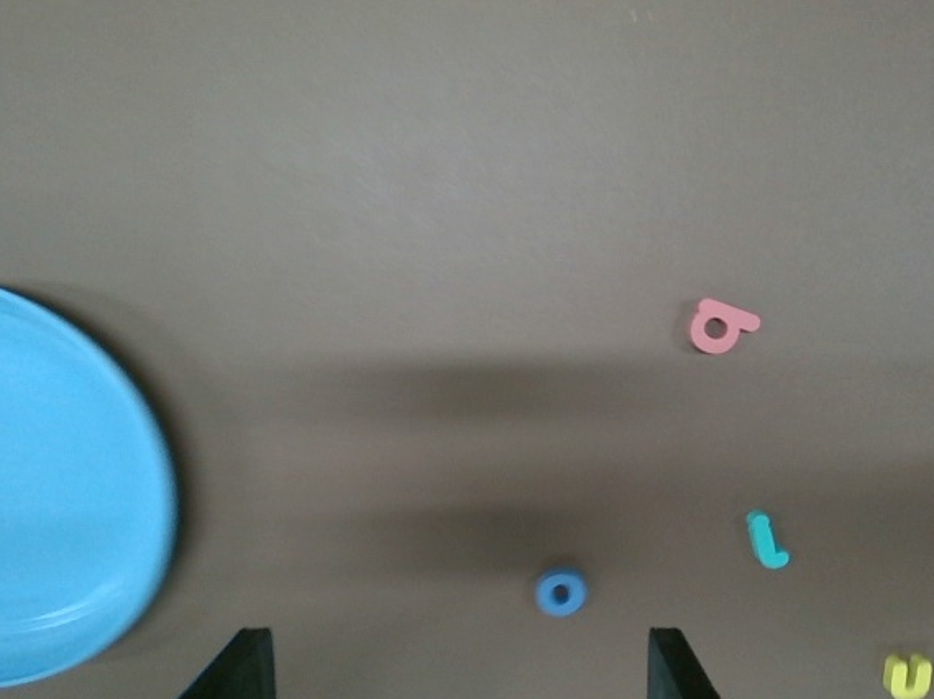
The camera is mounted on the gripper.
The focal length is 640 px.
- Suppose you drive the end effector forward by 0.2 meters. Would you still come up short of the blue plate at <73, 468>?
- No
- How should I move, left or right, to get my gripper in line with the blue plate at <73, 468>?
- The answer is left.
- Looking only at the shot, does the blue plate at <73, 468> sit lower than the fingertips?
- No.
